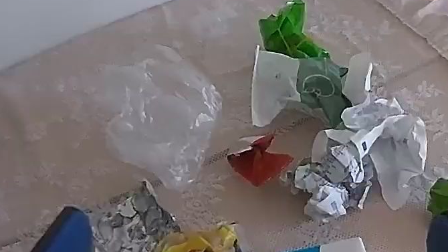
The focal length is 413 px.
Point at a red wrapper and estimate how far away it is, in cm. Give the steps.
Position in the image: (257, 164)
Opposite edges: (250, 142), (271, 179)
Apparent span = √((271 - 250)² + (179 - 142)²) = 43 px
True span ≈ 3.7 cm
Distance = focal length · true span / apparent span = 413 · 3.7 / 43 = 35.5 cm
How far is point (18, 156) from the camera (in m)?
0.402
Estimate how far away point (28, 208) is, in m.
0.355
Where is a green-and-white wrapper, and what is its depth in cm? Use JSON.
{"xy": [299, 70], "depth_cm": 37.1}
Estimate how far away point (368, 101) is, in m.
0.339
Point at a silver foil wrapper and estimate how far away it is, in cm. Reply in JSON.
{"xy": [127, 230], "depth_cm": 33.5}
